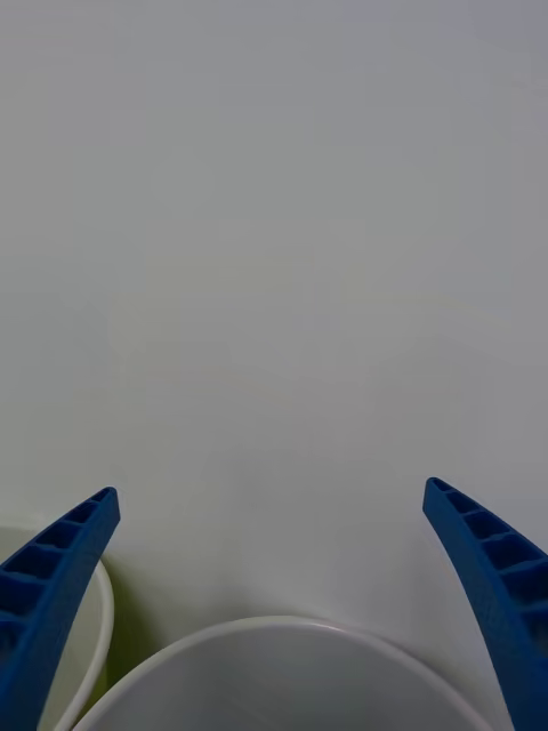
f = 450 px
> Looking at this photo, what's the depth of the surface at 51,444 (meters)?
Roughly 0.293 m.
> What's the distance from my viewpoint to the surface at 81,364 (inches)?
Its depth is about 10.8 in.
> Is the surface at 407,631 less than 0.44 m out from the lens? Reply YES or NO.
YES
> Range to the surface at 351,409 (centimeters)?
Somewhere near 22.1 cm.
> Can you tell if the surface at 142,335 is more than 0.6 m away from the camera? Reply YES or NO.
NO
